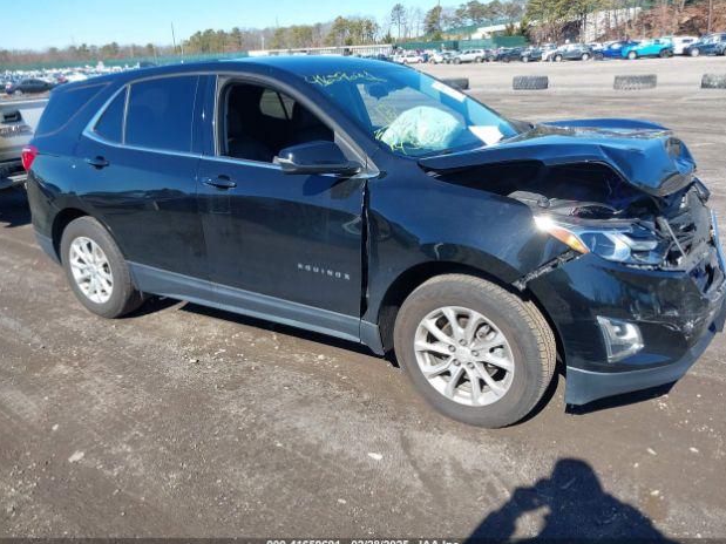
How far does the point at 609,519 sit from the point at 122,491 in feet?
7.14

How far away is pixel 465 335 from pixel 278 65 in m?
2.01

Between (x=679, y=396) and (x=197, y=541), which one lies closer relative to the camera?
(x=197, y=541)

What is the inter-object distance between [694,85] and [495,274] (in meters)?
26.5

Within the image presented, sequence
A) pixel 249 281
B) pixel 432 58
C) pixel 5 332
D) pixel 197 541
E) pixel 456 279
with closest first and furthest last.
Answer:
1. pixel 197 541
2. pixel 456 279
3. pixel 249 281
4. pixel 5 332
5. pixel 432 58

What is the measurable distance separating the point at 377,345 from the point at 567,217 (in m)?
1.27

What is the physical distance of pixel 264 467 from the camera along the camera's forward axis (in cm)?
302

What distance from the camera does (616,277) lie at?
2.73 metres

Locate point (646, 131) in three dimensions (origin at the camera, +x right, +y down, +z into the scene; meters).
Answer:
(1.71, -0.85, 3.73)

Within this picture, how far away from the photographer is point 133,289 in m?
4.62

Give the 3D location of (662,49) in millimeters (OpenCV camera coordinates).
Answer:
(25427, -18895, 52471)

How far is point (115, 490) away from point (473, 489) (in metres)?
1.66

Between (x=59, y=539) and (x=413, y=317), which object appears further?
(x=413, y=317)

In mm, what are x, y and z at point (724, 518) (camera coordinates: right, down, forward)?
(1489, 1018, 2542)

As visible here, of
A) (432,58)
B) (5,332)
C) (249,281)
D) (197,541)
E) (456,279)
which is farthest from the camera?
(432,58)

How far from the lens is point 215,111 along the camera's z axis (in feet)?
12.7

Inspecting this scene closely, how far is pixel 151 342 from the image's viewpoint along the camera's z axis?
4423 mm

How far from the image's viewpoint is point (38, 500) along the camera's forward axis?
2.87 meters

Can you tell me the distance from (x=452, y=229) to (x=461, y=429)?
3.49 ft

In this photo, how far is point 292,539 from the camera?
8.45ft

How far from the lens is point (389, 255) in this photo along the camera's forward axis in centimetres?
322

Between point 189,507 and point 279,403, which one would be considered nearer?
point 189,507

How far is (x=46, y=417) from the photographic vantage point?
3.53 metres
